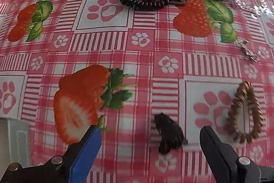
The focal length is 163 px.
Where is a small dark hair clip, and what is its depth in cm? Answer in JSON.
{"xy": [170, 137], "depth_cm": 13.2}
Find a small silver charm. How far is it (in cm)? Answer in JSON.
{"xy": [250, 52], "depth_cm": 16.8}
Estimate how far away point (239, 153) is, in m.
0.14
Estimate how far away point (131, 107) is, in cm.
15.0
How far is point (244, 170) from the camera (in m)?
0.06
